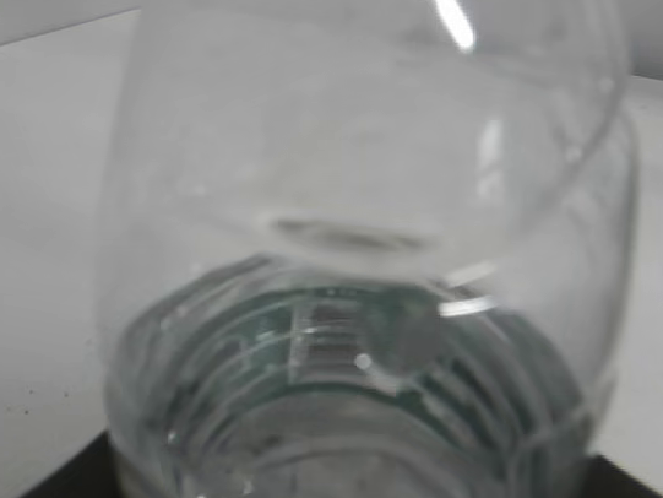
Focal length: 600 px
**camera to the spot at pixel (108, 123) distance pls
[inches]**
12.8 in

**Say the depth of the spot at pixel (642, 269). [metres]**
0.257 m

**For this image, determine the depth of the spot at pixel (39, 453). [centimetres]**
16.1 cm

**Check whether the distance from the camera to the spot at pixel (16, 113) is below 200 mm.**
no

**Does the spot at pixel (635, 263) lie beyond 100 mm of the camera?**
yes

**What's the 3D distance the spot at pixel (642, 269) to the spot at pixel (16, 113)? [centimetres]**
31.2 cm

